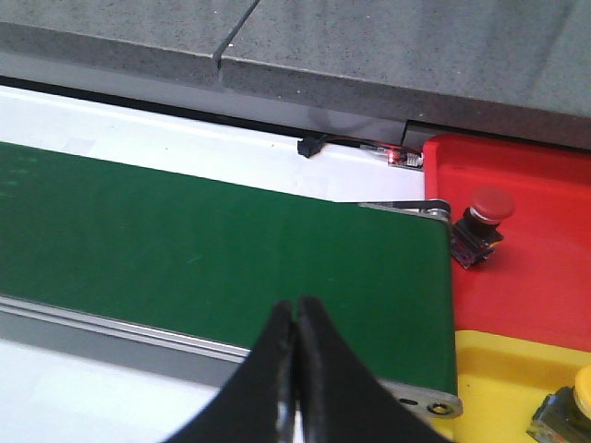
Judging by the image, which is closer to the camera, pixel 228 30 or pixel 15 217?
pixel 15 217

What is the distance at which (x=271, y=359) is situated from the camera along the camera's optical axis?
0.083m

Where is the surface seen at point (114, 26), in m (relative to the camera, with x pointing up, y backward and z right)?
(0.215, -0.535, -0.208)

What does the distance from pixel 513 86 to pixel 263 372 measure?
508 mm

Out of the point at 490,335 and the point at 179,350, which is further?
the point at 490,335

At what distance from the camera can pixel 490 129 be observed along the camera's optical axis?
49.3 centimetres

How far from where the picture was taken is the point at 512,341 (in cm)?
35.2

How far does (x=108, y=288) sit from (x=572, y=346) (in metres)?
0.350

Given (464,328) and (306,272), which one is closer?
(306,272)

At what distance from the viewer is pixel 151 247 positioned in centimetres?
34.7

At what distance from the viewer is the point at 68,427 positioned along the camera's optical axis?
322mm

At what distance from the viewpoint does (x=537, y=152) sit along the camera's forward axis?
509 mm

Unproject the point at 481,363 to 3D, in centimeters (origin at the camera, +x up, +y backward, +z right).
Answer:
(-11.8, -35.6, 14.7)

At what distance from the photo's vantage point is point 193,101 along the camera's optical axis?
570mm

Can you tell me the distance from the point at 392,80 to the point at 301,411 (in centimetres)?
44.5

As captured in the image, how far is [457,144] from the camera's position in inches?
20.59

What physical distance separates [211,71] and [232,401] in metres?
0.487
